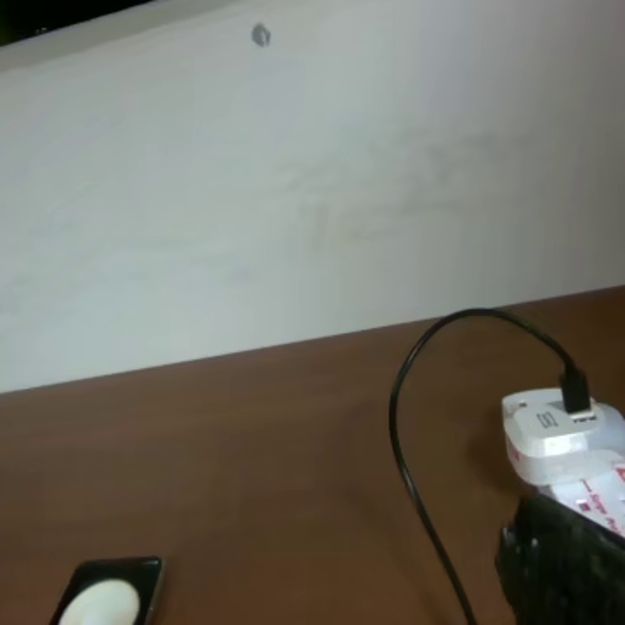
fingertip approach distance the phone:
22 cm
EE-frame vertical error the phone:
27 cm down
